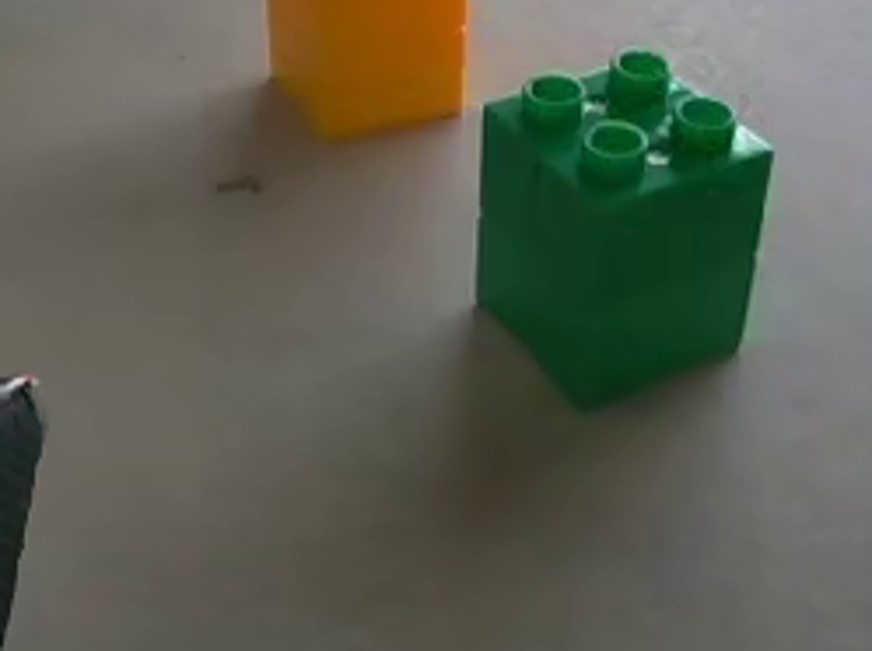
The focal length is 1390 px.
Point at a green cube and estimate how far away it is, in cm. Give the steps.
Location: (625, 183)
Endpoints: (482, 220), (759, 235)
Size in pixels = √((759 - 482)² + (235 - 220)²) = 277 px
Actual size ≈ 4.0 cm
Depth = focal length · actual size / size in pixels = 1390 · 4.0 / 277 = 20.1 cm
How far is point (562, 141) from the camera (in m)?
0.20
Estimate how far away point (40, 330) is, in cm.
21.2
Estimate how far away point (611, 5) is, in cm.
29.8
